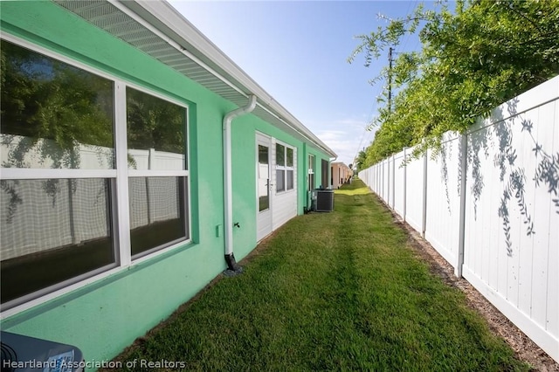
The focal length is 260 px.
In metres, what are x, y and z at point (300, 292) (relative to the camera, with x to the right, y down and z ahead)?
(0.25, 1.30, 3.19)

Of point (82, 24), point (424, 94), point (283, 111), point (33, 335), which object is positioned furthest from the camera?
point (283, 111)

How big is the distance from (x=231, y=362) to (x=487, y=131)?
11.1ft

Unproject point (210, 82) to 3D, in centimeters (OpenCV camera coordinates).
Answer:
(-85, -126, 318)

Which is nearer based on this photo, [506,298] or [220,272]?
[506,298]

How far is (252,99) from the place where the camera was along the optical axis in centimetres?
365

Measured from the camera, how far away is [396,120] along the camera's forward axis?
3.82 meters

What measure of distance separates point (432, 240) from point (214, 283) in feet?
12.7

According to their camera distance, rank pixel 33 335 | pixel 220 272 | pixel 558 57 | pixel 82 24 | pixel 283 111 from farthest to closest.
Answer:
pixel 283 111 > pixel 220 272 > pixel 558 57 > pixel 82 24 > pixel 33 335

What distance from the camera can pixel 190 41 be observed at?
217 centimetres

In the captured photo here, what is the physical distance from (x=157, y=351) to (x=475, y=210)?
3.61 metres

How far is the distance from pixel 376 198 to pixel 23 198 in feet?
48.0

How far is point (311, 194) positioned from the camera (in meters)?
10.1

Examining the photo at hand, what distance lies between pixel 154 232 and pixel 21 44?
1798 mm

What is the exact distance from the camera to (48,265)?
182 cm

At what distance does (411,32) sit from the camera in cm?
294

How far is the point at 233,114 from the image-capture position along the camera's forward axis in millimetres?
3791

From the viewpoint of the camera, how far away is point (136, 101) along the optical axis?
2465 mm

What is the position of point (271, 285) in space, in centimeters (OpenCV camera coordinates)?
(-11, 129, 339)

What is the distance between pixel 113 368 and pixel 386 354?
213cm

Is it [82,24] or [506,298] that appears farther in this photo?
[506,298]

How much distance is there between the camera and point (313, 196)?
393 inches
